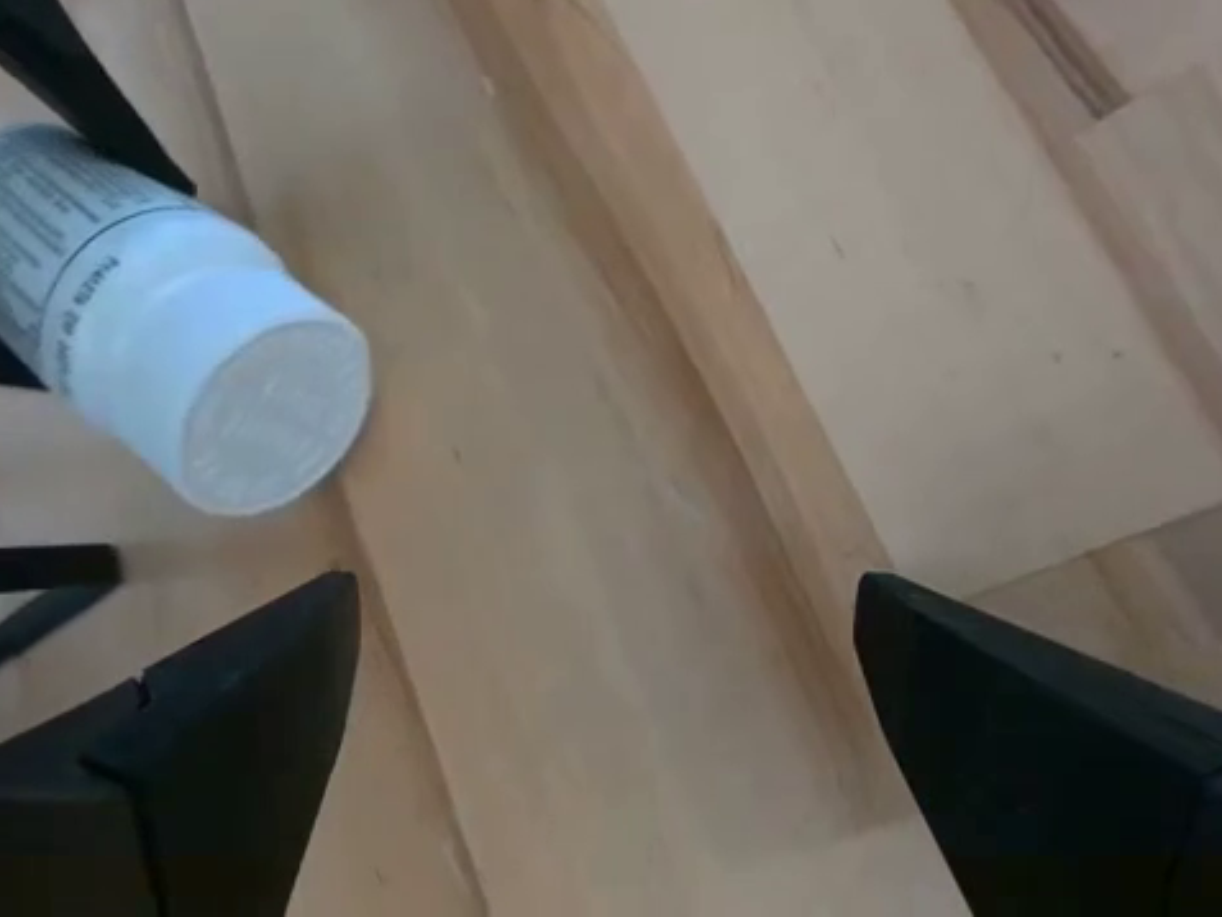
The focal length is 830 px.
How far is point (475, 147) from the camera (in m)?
0.17
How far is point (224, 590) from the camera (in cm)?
19.9
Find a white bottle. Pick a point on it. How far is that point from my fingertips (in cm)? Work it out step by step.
Where the fingertips would meet: at (622, 604), depth ≈ 10.9 cm
White bottle: at (154, 313), depth ≈ 14.2 cm
Forward = object depth - fingertip depth = 14.2 - 10.9 = 3.3 cm
Right of the fingertips ≈ -7.7 cm
Down from the fingertips ≈ -4.4 cm
Straight-line distance = √(forward² + right² + down²) = √(3.3² + (-7.7)² + (-4.4)²) = 9.5 cm
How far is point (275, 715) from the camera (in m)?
0.08
